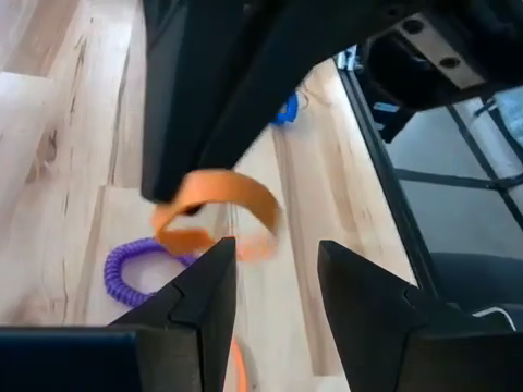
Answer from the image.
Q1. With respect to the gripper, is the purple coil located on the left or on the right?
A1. Left.

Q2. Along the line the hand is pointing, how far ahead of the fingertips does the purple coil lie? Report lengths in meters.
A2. 0.10 m.

